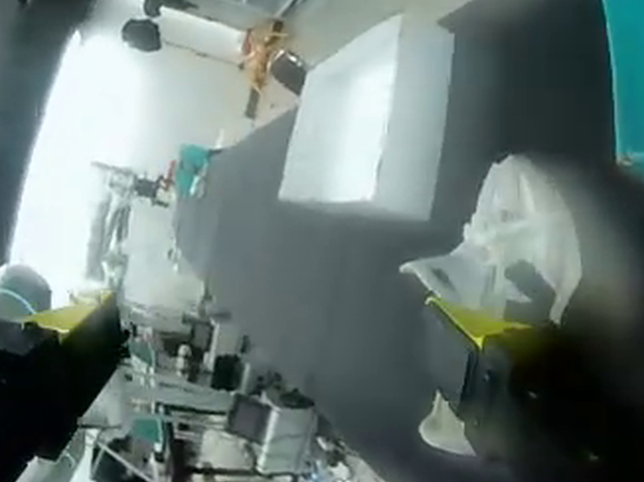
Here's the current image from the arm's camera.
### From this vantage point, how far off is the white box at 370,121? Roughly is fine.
approx. 22 inches

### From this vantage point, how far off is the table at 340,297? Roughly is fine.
approx. 30 inches

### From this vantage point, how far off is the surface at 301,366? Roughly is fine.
approx. 33 inches

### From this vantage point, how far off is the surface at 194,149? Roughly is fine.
approx. 118 inches

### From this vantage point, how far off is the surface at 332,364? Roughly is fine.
approx. 29 inches

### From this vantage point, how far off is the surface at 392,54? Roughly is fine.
approx. 21 inches

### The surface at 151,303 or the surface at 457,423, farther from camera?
the surface at 151,303

